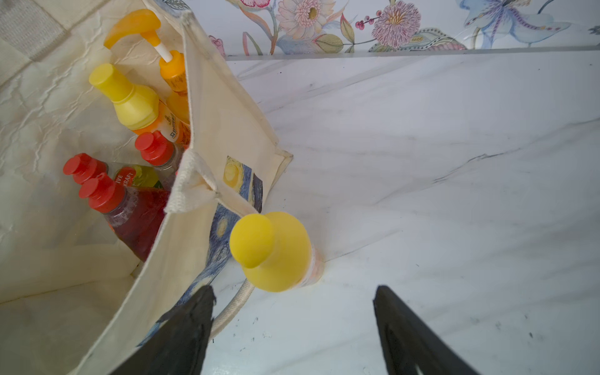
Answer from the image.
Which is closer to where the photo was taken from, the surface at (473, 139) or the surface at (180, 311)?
surface at (180, 311)
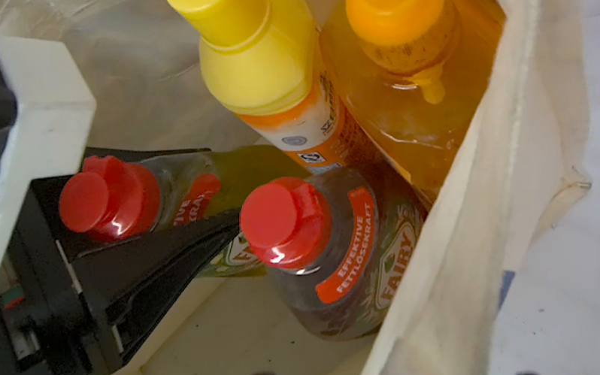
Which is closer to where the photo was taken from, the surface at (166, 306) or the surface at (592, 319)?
surface at (166, 306)
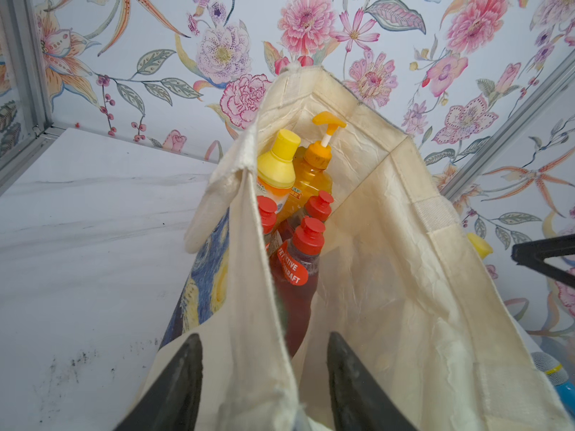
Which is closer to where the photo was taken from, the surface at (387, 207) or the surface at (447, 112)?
surface at (387, 207)
